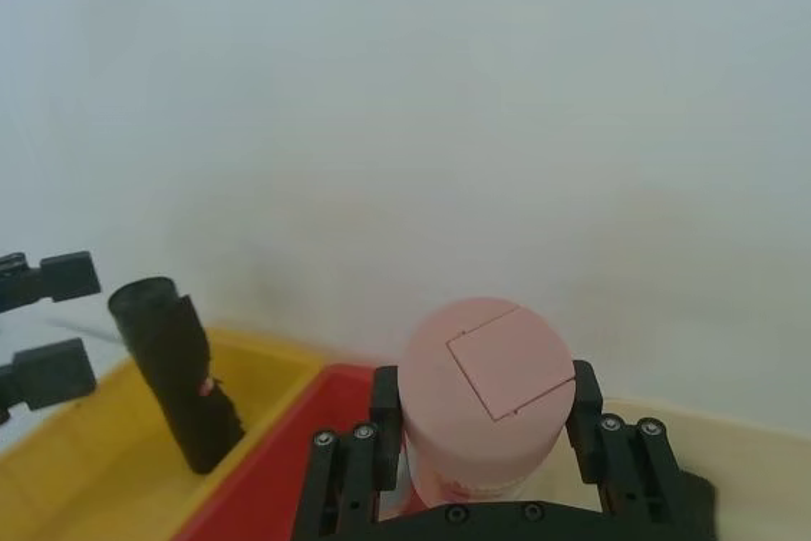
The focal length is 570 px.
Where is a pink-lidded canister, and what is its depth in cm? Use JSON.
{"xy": [487, 372], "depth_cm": 15.7}
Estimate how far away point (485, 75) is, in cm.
31.1
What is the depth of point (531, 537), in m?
0.106
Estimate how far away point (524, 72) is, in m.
0.302
